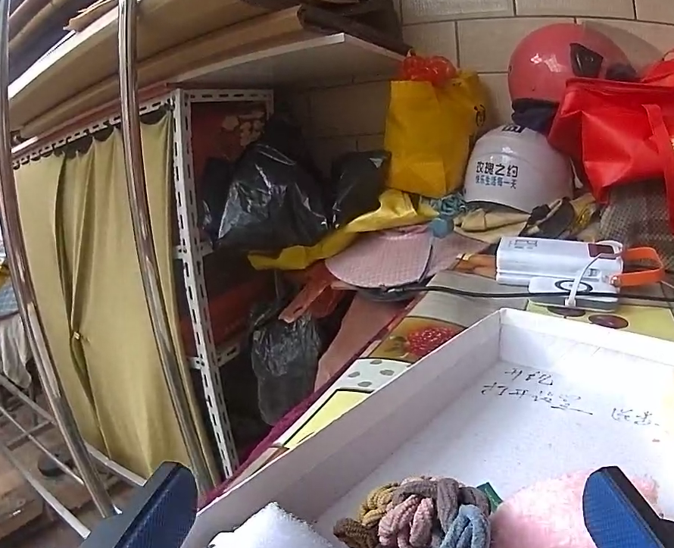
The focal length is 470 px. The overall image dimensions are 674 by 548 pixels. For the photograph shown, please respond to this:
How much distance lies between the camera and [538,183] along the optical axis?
2.456 feet

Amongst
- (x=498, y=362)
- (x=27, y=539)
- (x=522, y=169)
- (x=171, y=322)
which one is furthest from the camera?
(x=27, y=539)

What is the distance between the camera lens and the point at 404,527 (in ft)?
0.42

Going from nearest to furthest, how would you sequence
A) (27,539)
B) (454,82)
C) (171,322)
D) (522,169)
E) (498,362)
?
(498,362)
(522,169)
(454,82)
(171,322)
(27,539)

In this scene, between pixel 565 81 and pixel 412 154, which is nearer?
pixel 565 81

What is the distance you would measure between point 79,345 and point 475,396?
124.3cm

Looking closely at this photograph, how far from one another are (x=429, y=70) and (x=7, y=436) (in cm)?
189.3

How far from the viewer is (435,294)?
46.5 centimetres

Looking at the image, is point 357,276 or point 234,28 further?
point 357,276

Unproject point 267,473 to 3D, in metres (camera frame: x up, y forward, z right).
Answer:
(-0.080, 0.178, -0.030)

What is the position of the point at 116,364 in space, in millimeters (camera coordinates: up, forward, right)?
(-213, 1101, -578)

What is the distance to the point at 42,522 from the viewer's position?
111.3cm

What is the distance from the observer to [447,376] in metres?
0.28

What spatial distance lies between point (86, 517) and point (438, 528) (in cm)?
139.7

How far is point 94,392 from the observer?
120.6 centimetres

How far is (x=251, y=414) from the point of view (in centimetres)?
106.3

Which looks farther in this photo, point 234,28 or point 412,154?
point 412,154

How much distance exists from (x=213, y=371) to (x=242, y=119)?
0.56m

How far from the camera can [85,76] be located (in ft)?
2.68

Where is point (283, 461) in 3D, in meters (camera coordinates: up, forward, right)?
(-0.078, 0.184, -0.024)

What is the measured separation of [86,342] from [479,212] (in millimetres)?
1066

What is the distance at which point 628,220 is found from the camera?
0.60m

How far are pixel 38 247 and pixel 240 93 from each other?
0.79m
